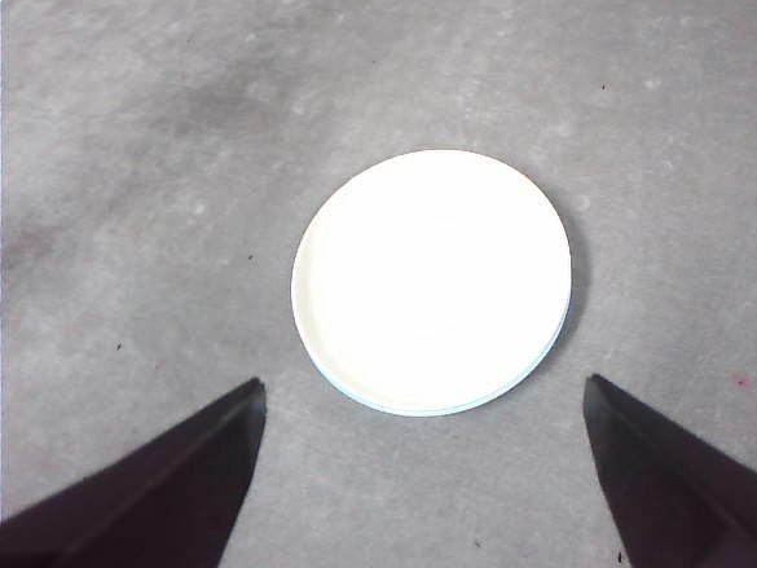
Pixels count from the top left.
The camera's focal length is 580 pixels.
- Along the approach vector, what's the offset from the TCP to the white plate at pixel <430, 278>? Roughly is fine.
- 30 cm
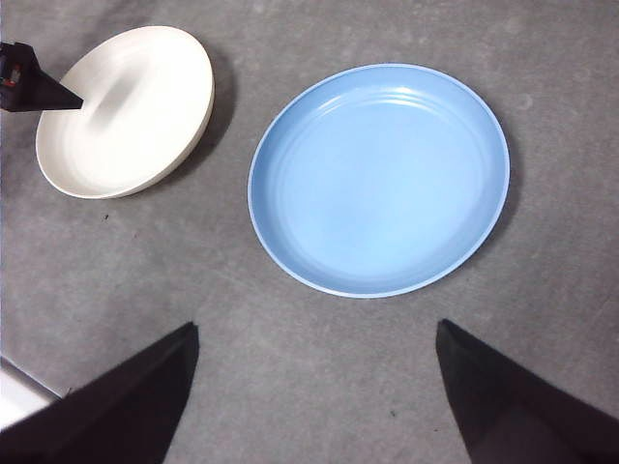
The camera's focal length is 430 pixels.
- Along the approach vector, what's the offset from the TCP to the blue plate at pixel <379, 178>? Roughly is fine.
- 24 cm
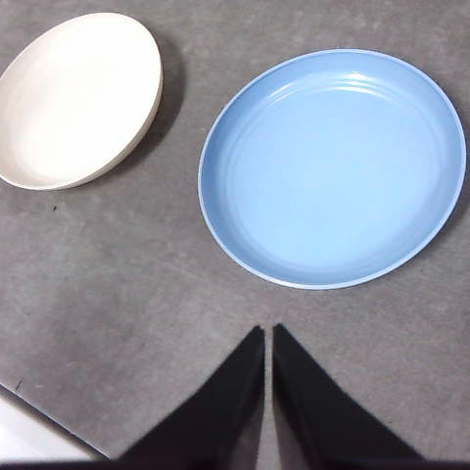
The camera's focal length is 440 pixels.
- Along the approach vector, what's the offset from the TCP to the blue plate at pixel <333, 166>? Roughly is fine.
- 24 cm
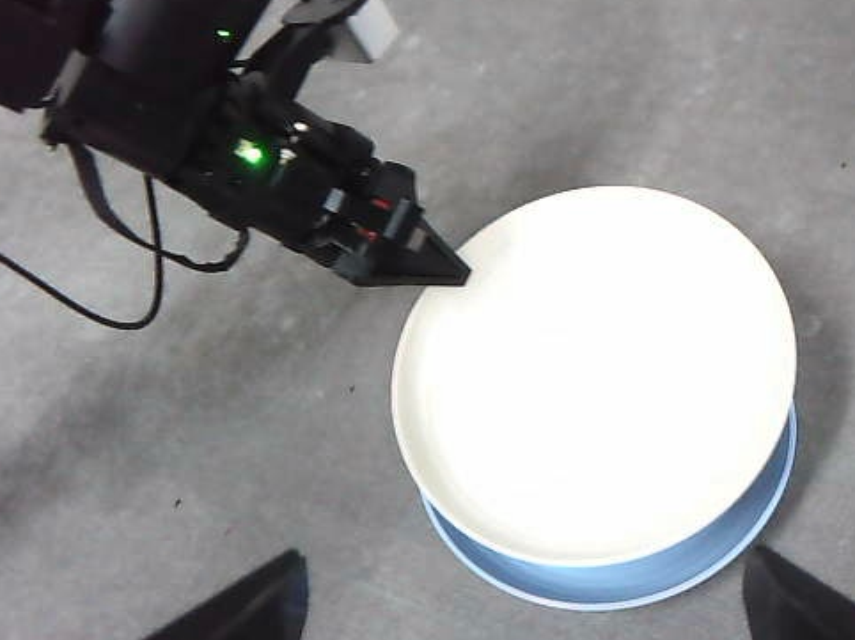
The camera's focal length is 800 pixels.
- Along the approach vector, what's the offset from the TCP to the blue plate at pixel <618, 580>? Roughly is fine.
- 22 cm
